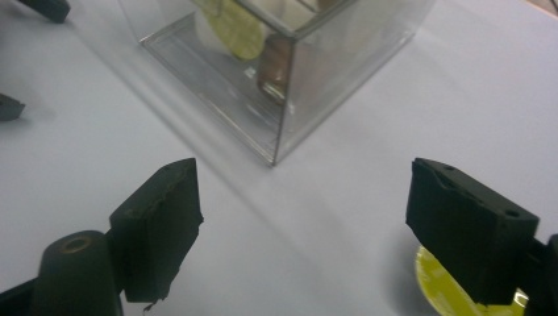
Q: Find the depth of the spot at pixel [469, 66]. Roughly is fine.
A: 0.25 metres
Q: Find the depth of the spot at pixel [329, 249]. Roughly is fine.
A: 0.18 metres
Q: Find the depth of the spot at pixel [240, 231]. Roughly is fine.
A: 0.18 metres
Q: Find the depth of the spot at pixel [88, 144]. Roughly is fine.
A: 0.19 metres
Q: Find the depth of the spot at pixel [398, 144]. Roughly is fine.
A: 0.21 metres
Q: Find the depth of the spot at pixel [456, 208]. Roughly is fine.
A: 0.08 metres
